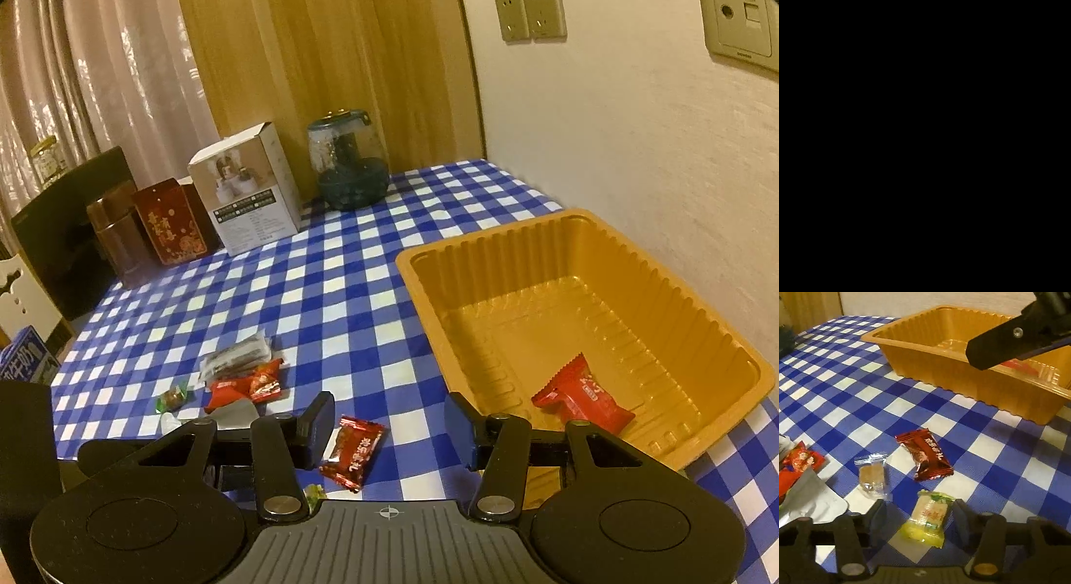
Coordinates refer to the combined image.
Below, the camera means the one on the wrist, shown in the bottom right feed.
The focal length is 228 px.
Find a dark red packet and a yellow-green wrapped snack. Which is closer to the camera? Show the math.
Dark red packet: pixel (926, 457), depth ≈ 18.7 cm
Yellow-green wrapped snack: pixel (927, 519), depth ≈ 14.8 cm
Depths: 14.8 < 18.7
Closer to the camera: yellow-green wrapped snack
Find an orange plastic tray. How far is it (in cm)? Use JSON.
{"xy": [917, 357], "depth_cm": 24.7}
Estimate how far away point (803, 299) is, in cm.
48.2
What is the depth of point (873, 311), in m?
0.550
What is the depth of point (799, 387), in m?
0.321
